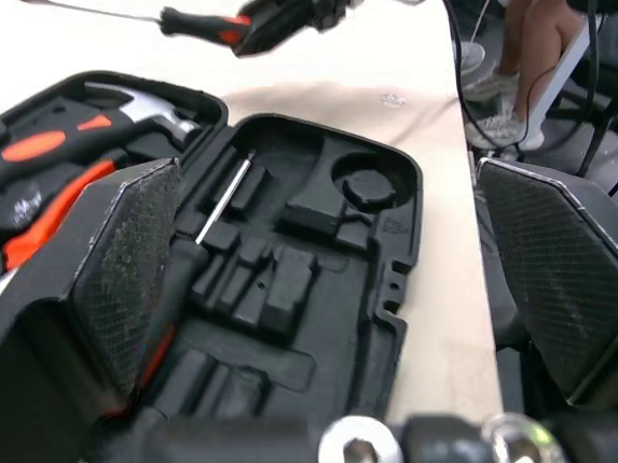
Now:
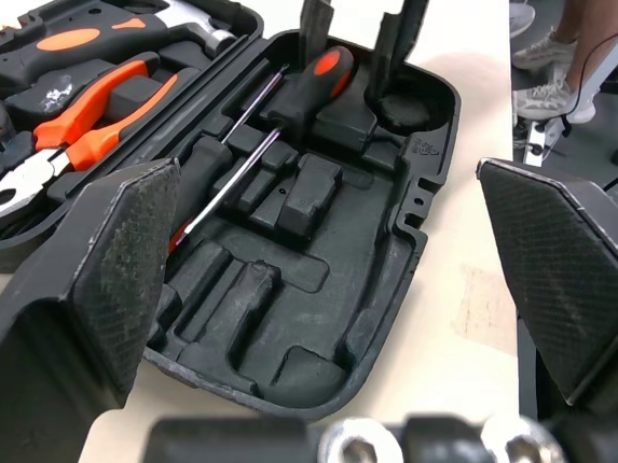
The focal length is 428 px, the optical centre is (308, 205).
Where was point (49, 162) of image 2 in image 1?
hidden
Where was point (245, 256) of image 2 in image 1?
[229, 359]
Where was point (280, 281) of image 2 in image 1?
[268, 383]
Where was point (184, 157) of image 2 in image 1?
hidden
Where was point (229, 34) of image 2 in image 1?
[195, 126]
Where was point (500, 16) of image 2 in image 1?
[448, 76]
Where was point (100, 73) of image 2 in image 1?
[69, 178]
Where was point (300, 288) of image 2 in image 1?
[288, 387]
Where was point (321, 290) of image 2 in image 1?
[310, 387]
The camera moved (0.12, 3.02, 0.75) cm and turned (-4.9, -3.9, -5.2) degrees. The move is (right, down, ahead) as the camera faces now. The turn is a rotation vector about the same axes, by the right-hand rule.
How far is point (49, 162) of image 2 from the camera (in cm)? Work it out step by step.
Match in image 1: hidden, so can't triangulate
Estimated depth ≈ 21.6 cm
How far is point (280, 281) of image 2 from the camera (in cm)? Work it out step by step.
Match in image 1: (268, 383)
Lens distortion: small
Without the rotation = (268, 383) rotated by (4.9, 3.9, 5.2) degrees = (284, 338)
Shift in y = 338 − 281 = 57 px
Pixels from centre = 338 − 205 = 133 px
Depth = (focal length × move down − pixels from centre × move ahead) ÷ shift = (428 × 3.02 − 133 × 0.75) ÷ 57 = (1292.56 − 99.75) ÷ 57 = 1192.81 ÷ 57 = 20.9 cm
